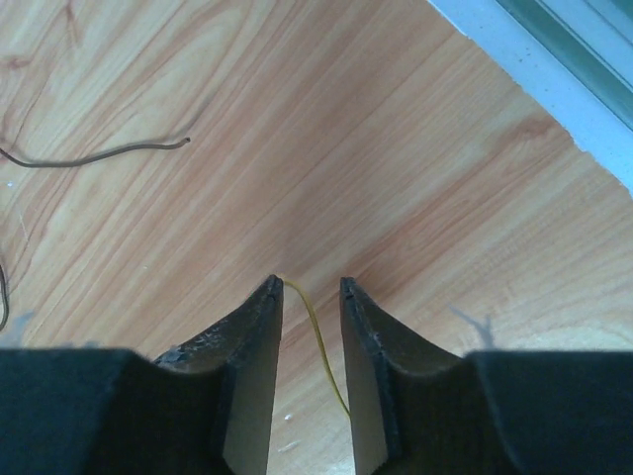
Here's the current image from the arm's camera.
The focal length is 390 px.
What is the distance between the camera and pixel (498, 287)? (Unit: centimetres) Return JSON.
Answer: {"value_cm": 13.7}
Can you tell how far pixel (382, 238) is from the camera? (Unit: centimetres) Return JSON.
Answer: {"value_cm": 14.6}
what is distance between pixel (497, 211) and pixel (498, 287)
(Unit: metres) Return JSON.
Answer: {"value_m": 0.027}
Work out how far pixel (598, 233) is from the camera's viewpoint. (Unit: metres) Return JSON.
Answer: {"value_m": 0.127}
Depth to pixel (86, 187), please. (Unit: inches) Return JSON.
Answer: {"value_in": 7.1}
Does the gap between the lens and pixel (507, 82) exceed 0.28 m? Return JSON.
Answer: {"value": false}
